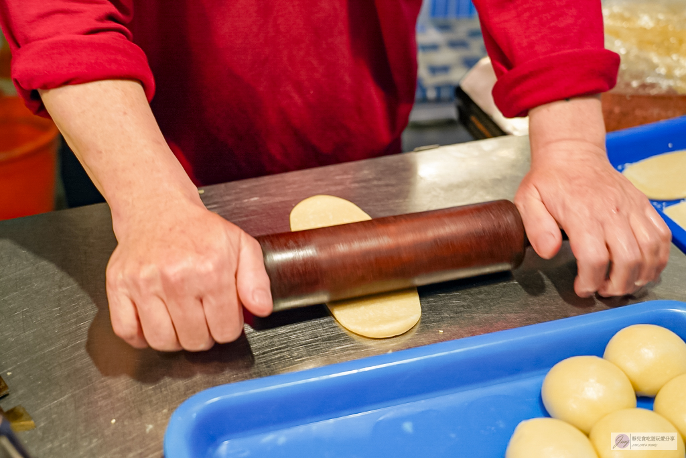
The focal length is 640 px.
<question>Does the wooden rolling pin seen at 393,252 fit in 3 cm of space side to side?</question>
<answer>no</answer>
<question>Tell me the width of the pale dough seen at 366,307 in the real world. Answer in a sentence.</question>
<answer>The real-world width of the pale dough seen at 366,307 is close to 7.1 cm.</answer>
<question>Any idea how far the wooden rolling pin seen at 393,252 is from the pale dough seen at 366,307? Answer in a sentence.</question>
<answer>The 3D distance between the wooden rolling pin seen at 393,252 and the pale dough seen at 366,307 comes to 5.4 cm.</answer>
